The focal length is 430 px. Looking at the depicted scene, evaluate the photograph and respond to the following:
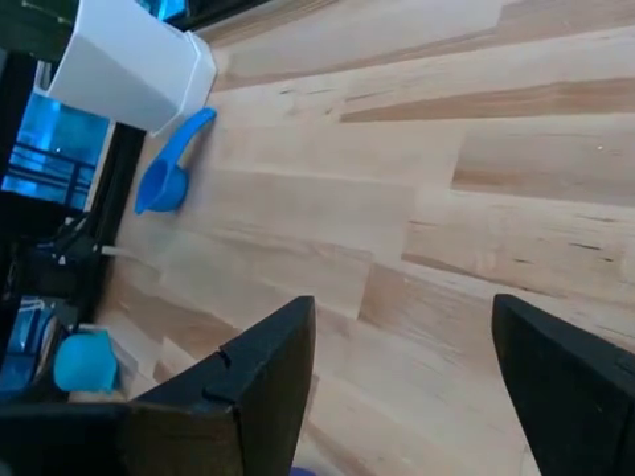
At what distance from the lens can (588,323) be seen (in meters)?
0.18

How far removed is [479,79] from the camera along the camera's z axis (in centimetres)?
24.5

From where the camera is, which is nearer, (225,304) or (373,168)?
(373,168)

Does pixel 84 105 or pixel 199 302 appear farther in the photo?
pixel 84 105

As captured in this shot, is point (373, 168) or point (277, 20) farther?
point (277, 20)

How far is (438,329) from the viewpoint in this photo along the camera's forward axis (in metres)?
0.23

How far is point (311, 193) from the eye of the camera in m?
0.34

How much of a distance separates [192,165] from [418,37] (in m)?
0.30

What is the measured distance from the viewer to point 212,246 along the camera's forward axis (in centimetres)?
43.1

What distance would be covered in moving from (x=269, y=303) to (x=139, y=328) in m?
0.24

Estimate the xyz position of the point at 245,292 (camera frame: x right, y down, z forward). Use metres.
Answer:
(-0.060, 0.046, 0.372)

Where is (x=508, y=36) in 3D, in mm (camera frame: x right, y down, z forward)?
(110, -116, 236)

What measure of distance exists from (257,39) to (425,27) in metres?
0.23

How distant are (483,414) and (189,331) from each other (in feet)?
0.99

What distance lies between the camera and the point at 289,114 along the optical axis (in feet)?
1.26

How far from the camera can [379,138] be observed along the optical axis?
0.969ft

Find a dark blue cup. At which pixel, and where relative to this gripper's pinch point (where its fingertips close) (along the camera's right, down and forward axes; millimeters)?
(173,161), offset (-176, -101, 376)

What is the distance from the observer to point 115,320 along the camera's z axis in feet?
1.86
